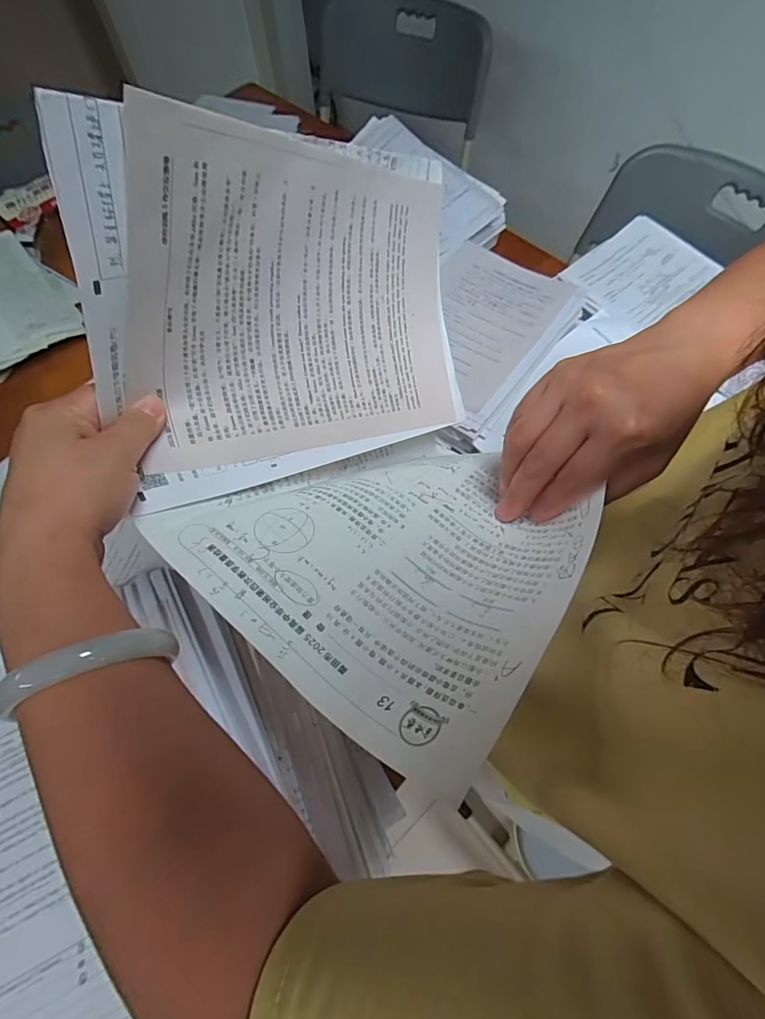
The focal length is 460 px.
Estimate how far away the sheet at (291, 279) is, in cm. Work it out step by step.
Opposite edges: (151, 92), (151, 473)
True size ≈ 26.6 cm
Size in pixels = 473 − 92 = 381 px
Depth = focal length × true size ÷ size in pixels = 460 × 26.6 ÷ 381 = 32.1 cm
